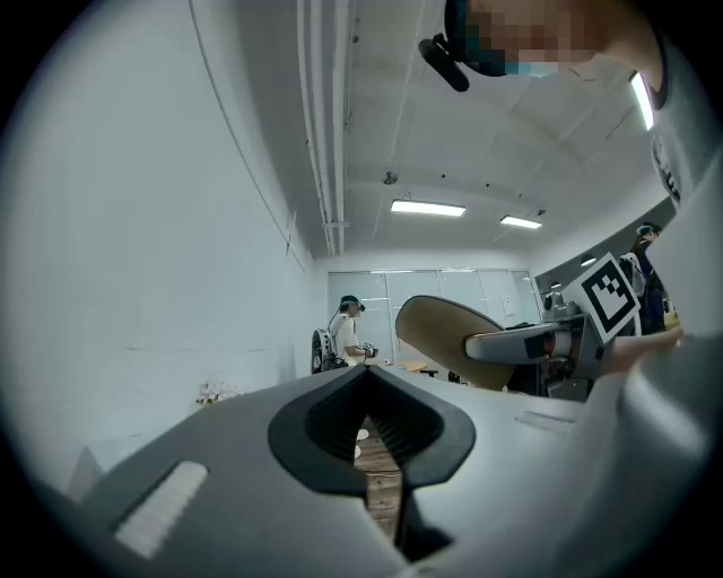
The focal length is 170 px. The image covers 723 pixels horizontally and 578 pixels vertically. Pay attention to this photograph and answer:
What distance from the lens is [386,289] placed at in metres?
3.01

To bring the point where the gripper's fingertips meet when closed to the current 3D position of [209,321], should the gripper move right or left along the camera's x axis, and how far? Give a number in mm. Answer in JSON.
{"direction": "left", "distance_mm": 695}

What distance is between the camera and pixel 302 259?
2245 mm

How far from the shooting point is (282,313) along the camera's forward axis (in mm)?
1528

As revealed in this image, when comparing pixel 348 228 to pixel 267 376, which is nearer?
pixel 267 376

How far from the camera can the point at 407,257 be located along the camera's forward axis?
3216 millimetres

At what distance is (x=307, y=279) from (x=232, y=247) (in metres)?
1.76

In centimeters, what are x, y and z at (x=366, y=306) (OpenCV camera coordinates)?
(7.5, 33.7, 289.1)

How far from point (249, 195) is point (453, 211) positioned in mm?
2473

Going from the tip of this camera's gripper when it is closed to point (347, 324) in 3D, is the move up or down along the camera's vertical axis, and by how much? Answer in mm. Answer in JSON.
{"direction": "down", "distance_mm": 301}

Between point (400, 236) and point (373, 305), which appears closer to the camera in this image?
point (373, 305)

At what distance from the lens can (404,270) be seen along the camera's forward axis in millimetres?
3132

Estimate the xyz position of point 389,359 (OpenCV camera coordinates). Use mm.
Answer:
(445, 1203, 2672)

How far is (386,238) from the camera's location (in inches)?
129.47

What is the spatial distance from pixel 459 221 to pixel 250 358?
4.25 metres

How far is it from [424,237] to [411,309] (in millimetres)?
3569

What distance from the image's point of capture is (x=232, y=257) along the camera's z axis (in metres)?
0.80

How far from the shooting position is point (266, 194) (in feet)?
3.65

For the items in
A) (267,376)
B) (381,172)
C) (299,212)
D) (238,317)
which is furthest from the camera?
(381,172)

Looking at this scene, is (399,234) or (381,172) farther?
(399,234)

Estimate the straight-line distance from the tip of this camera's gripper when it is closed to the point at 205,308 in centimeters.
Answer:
84.5

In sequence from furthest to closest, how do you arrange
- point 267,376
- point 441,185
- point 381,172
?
point 441,185 > point 381,172 > point 267,376

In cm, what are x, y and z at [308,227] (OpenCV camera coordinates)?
(-86.5, -96.9, 263.5)

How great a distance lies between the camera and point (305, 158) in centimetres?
186.2

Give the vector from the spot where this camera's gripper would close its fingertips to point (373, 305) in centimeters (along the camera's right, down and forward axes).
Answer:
(18.4, 26.7, 280.1)

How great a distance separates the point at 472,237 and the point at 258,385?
462.4cm

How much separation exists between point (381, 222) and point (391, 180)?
5.327ft
